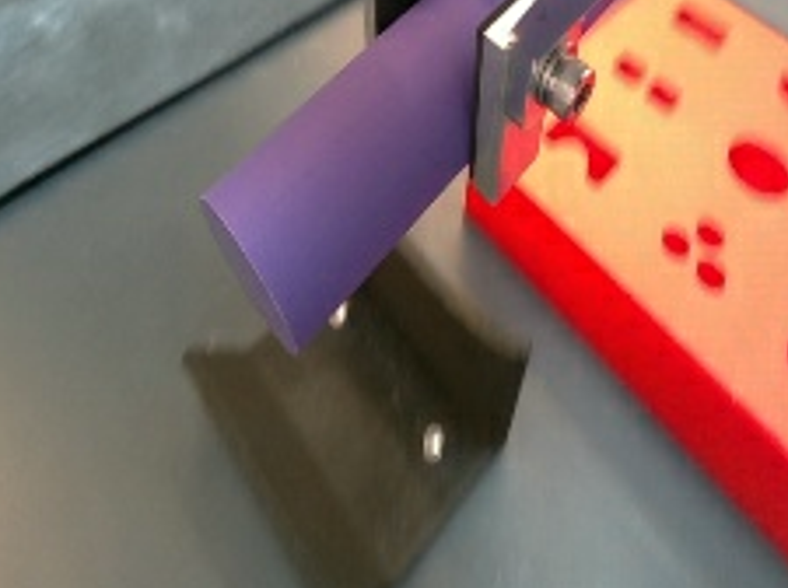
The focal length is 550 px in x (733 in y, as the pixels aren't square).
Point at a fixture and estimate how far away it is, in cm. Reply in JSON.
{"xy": [351, 456], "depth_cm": 26.6}
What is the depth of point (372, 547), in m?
0.246
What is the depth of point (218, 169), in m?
0.363
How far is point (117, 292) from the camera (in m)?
0.315
